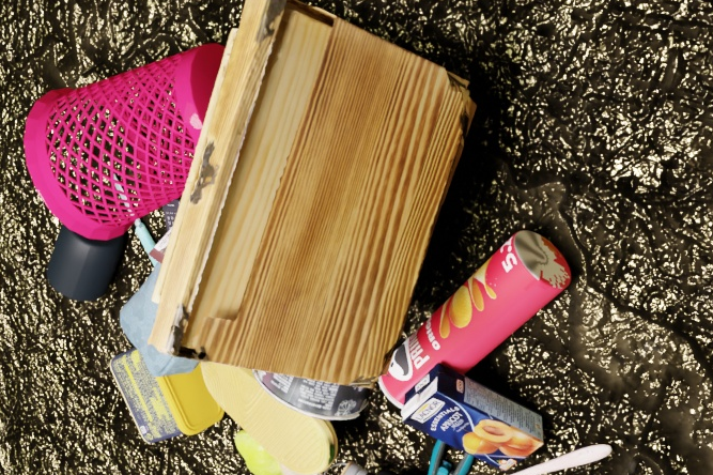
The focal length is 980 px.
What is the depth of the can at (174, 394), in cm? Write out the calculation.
Edge pixels: (132, 349), (173, 438)
Real size across the line of sight ≈ 12.9 cm
Size in the image = √((173 - 132)² + (438 - 349)²) = 98 px
Depth = focal length · real size / size in the image = 980 · 12.9 / 98 = 129.0 cm
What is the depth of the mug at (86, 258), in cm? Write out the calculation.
Edge pixels: (48, 262), (120, 262)
Real size across the line of sight ≈ 9.6 cm
Size in the image = 120 - 48 = 72 px
Depth = focal length · real size / size in the image = 980 · 9.6 / 72 = 130.7 cm
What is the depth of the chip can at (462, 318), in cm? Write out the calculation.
Edge pixels: (392, 404), (554, 246)
Real size across the line of sight ≈ 22.2 cm
Size in the image = √((554 - 392)² + (404 - 246)²) = 226 px
Depth = focal length · real size / size in the image = 980 · 22.2 / 226 = 96.3 cm
